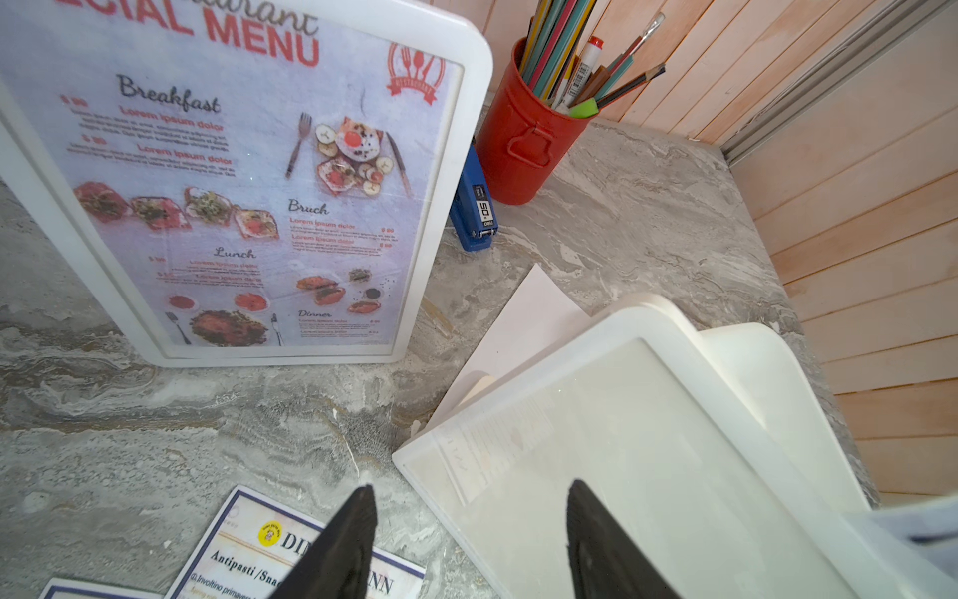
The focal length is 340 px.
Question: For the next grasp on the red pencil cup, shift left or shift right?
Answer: right

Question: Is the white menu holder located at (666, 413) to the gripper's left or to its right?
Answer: right

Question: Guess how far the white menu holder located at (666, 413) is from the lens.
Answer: 11.2 cm

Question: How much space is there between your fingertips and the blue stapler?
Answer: 25.8 cm

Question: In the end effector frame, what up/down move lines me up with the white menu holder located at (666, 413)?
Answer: 0.8 cm up

